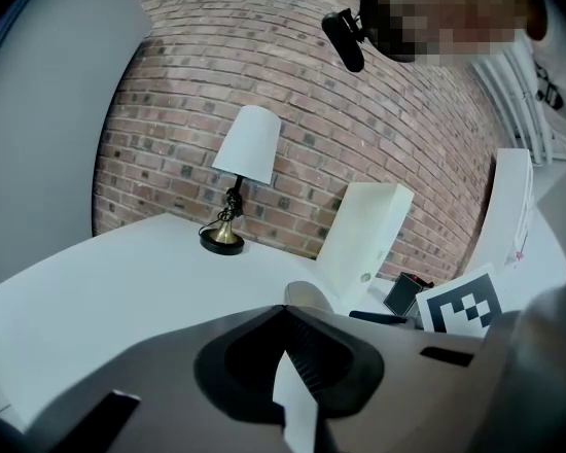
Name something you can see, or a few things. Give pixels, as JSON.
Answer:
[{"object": "case", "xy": [312, 298]}]

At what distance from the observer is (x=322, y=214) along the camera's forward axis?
22.38 inches

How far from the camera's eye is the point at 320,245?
0.600 meters

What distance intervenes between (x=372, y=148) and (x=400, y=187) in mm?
312

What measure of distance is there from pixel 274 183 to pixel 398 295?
0.547 meters

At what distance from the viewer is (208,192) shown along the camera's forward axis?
20.50 inches

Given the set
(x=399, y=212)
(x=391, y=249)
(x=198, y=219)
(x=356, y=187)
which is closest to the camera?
(x=399, y=212)

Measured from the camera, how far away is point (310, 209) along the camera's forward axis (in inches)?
22.07

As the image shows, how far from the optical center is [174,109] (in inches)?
16.88

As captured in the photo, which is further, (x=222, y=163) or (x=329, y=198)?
(x=329, y=198)

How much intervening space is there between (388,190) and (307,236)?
0.332 meters

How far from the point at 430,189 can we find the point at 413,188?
0.135m

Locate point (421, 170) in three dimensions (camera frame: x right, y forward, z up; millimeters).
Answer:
(633, 545, 261)

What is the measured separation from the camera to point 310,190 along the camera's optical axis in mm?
543

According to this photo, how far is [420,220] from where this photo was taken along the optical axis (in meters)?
0.610

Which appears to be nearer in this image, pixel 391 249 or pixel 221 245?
pixel 221 245

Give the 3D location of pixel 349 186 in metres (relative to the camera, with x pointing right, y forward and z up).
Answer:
(0.239, 0.525, 0.144)

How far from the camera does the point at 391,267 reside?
2.171 ft
